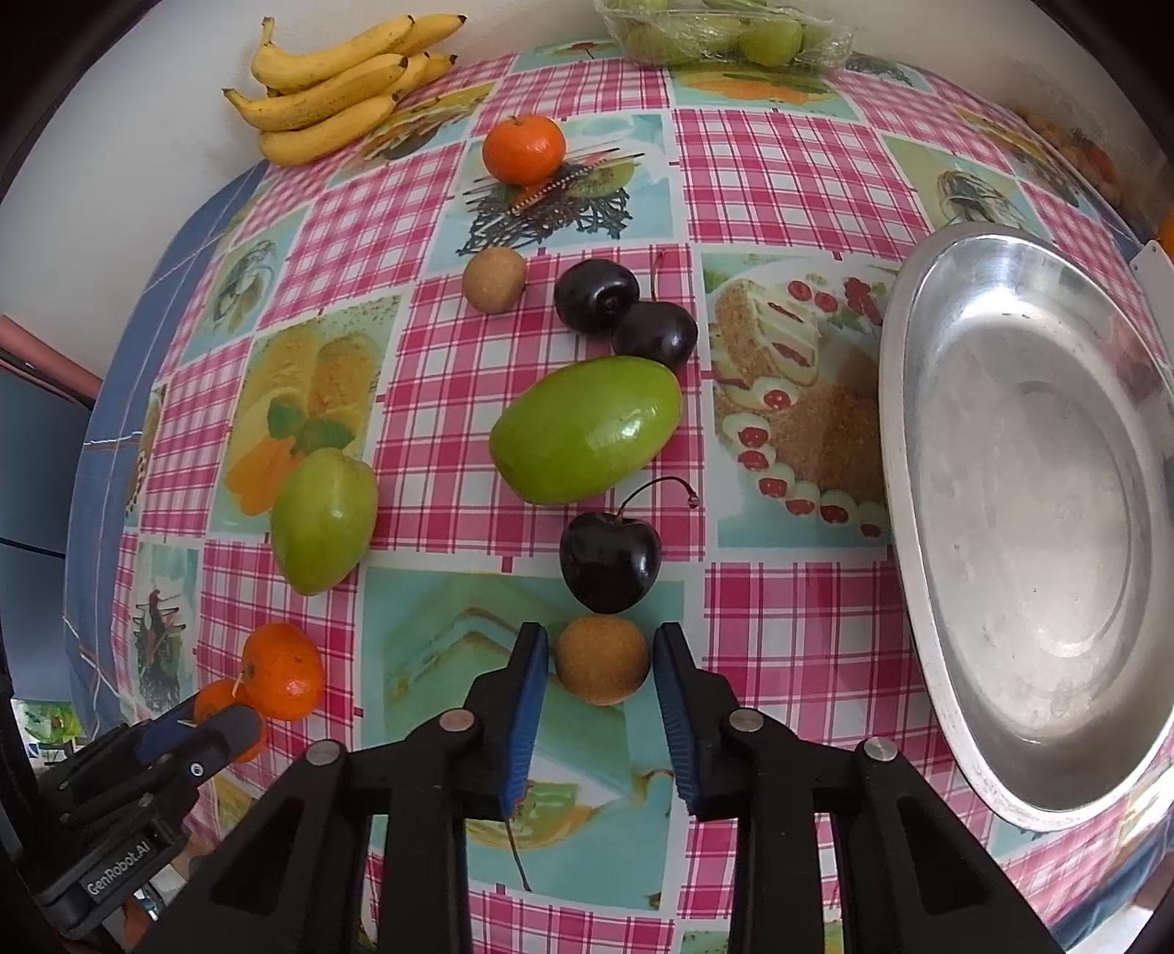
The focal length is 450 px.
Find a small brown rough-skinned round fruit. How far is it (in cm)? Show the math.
Pixel: (602, 659)
Edges: (555, 660), (649, 660)
Apparent size = 649 - 555 = 94 px
Actual size ≈ 2.5 cm
Distance from the camera = focal length × actual size / apparent size = 450 × 2.5 / 94 = 12.0 cm
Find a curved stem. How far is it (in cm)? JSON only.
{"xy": [657, 482], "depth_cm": 13.9}
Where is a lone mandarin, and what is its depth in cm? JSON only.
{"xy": [523, 148], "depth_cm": 15.3}
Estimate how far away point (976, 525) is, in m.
0.114
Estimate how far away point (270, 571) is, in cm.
16.2
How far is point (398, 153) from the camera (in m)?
0.212
